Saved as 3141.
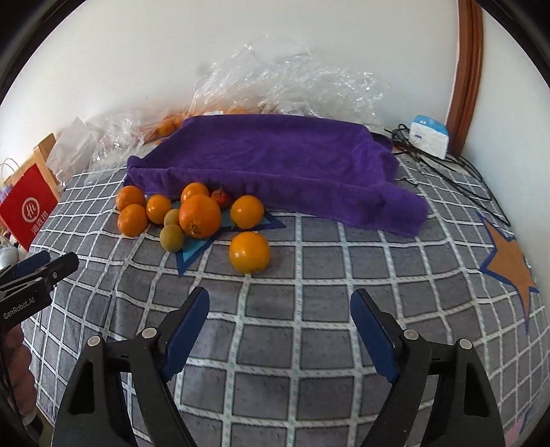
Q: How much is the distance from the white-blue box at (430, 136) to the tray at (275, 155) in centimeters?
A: The vector from the white-blue box at (430, 136) to the tray at (275, 155) has a length of 32.4 cm.
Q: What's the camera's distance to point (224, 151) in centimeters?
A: The camera's distance to point (224, 151) comes out to 31.4 cm.
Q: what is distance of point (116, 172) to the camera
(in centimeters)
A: The depth at point (116, 172) is 30.0 cm.
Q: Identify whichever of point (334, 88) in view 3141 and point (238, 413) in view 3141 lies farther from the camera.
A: Between point (334, 88) in view 3141 and point (238, 413) in view 3141, the object deeper in the scene is point (334, 88) in view 3141.
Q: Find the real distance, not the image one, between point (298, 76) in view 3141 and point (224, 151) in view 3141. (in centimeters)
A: The 3D distance between point (298, 76) in view 3141 and point (224, 151) in view 3141 comes to 25.0 cm.
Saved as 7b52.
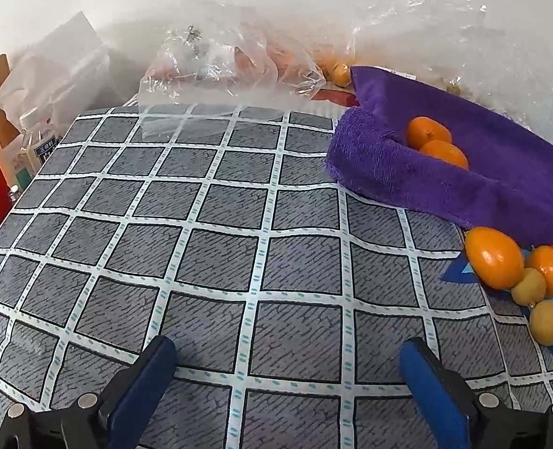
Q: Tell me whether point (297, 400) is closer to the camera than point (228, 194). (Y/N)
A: Y.
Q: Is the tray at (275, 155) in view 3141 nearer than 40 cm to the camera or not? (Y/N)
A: Y.
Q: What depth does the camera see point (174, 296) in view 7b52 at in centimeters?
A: Point (174, 296) in view 7b52 appears at a camera distance of 12.5 cm.
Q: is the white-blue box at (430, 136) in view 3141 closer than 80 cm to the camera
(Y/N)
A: Y.
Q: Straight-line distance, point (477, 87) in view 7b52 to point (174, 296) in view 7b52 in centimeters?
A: The straight-line distance between point (477, 87) in view 7b52 and point (174, 296) in view 7b52 is 44.8 cm.
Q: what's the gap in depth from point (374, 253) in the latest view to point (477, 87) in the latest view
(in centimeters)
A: The depth of point (477, 87) in the latest view minus the depth of point (374, 253) in the latest view comes out to 16.1 cm.
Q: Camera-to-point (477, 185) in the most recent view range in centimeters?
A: Point (477, 185) in the most recent view appears at a camera distance of 14.7 cm.
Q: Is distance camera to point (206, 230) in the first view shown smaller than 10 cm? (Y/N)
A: N.
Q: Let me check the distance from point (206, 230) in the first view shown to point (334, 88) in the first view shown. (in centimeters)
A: The distance of point (206, 230) in the first view shown from point (334, 88) in the first view shown is about 38.5 cm.
